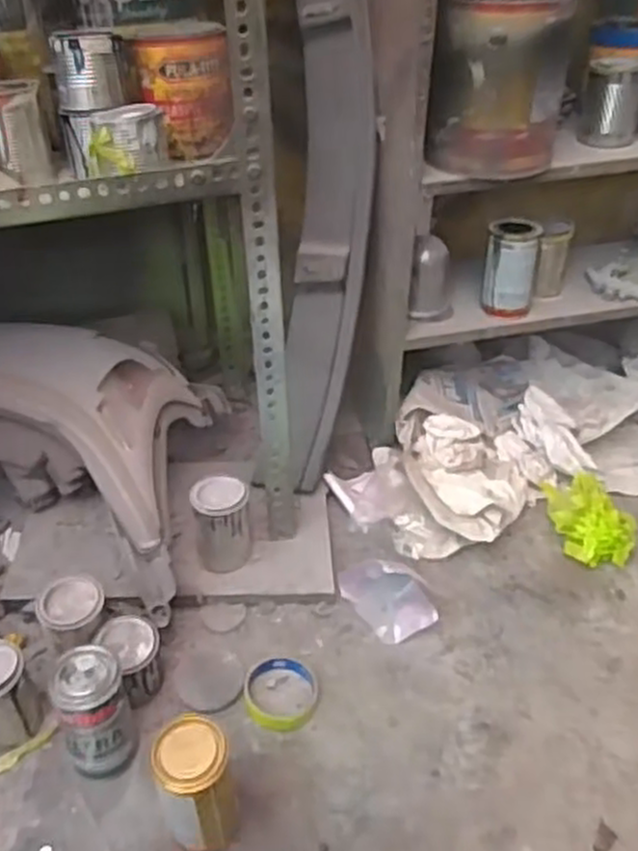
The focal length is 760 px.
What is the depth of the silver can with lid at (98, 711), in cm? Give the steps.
Edges: (75, 647), (111, 776)
True span ≈ 13.9 cm
Apparent span = √((111 − 75)² + (776 − 647)²) = 134 px
Distance from the camera = focal length × true span / apparent span = 760 × 13.9 / 134 = 78.8 cm
